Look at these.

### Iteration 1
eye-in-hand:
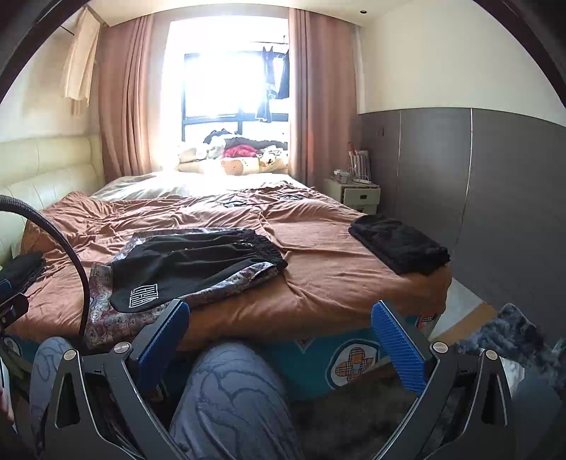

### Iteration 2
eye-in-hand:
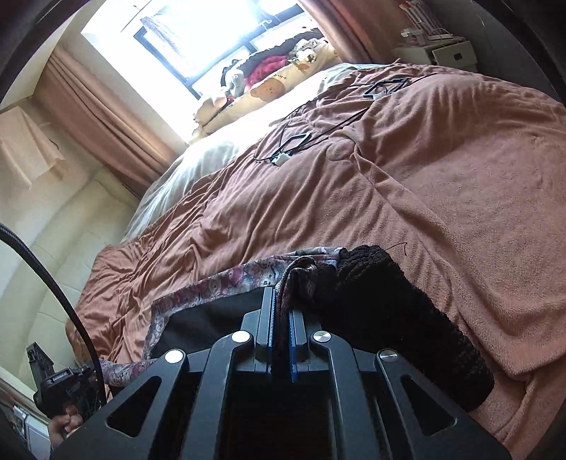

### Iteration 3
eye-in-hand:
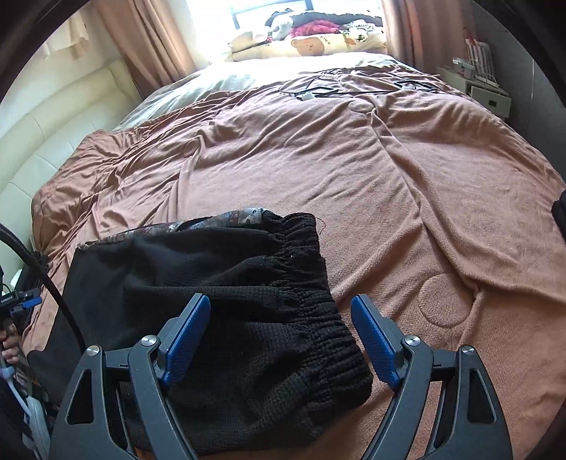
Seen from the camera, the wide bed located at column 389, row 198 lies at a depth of 21 cm.
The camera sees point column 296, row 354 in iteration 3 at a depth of 11 cm.
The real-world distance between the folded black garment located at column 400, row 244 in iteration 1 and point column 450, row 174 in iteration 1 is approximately 102 cm.
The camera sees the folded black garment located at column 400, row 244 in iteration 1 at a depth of 55 cm.
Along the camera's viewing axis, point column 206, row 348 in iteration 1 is 34 cm out.
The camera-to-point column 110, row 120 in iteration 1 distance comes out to 132 cm.
